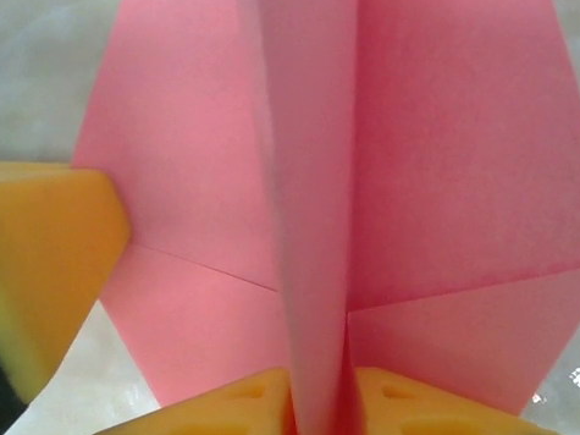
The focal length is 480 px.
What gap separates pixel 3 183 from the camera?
6.7 cm

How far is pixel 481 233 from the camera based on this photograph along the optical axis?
9.2 centimetres

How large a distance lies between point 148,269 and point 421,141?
6.8 centimetres

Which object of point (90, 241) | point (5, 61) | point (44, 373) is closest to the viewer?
point (44, 373)

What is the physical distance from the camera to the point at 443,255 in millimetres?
94

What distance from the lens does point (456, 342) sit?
96 mm

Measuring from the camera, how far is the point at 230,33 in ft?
0.32

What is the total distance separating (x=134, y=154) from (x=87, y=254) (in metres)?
0.03

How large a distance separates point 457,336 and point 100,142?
8.7 cm

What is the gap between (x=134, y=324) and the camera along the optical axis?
117mm

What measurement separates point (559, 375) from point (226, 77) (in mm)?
93

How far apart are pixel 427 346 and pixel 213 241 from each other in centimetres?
5.0

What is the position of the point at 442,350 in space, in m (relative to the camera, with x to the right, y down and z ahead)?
(0.031, 0.027, 0.097)

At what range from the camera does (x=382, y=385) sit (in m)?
0.08

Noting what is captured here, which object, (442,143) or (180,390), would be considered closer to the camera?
(442,143)

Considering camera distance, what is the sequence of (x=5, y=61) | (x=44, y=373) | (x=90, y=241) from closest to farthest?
(x=44, y=373)
(x=90, y=241)
(x=5, y=61)

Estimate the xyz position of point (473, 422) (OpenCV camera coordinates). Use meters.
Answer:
(0.026, 0.030, 0.068)

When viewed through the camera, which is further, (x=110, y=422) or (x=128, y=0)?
(x=110, y=422)

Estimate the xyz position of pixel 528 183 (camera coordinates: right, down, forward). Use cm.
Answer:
(4.6, -0.6, 8.9)

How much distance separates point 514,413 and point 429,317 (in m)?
0.03

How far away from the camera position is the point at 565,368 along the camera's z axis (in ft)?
0.32

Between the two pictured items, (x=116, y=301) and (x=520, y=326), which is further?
(x=116, y=301)

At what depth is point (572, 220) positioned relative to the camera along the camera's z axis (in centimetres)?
8.8
